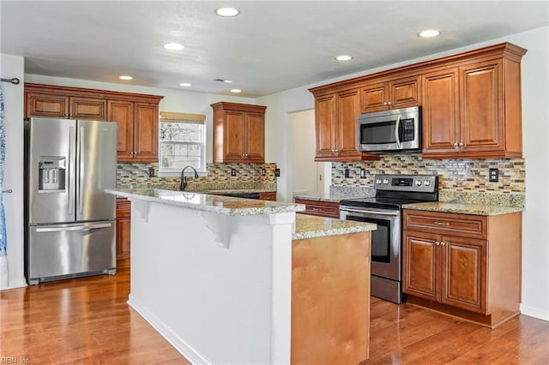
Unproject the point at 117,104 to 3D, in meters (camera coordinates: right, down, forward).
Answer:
(-1.99, -1.00, 5.42)

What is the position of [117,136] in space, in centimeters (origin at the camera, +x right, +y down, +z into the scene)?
(-193, -56, 525)

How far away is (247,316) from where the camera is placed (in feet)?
7.20

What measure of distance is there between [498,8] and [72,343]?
3794 mm

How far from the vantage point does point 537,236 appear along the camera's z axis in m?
3.52

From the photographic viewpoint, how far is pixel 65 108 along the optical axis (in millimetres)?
5070

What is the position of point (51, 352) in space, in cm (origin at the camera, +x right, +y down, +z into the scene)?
(-146, 112, 280)

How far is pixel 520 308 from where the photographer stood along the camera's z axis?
361 centimetres

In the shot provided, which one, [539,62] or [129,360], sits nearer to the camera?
[129,360]

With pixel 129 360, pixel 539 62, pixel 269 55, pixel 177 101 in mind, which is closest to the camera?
pixel 129 360

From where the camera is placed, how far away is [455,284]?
3.43m

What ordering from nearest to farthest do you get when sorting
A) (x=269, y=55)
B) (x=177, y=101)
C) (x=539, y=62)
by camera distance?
1. (x=539, y=62)
2. (x=269, y=55)
3. (x=177, y=101)

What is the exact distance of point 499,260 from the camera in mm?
3355

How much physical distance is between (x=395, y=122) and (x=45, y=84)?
13.5 ft

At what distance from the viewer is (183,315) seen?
9.43 ft

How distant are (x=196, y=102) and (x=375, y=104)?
3.03 metres

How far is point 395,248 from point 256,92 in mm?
3466

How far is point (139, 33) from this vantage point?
3578 mm

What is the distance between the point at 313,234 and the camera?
217 cm

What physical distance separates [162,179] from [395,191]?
330 cm

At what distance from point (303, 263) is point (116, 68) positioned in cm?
369

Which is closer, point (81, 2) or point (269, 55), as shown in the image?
point (81, 2)
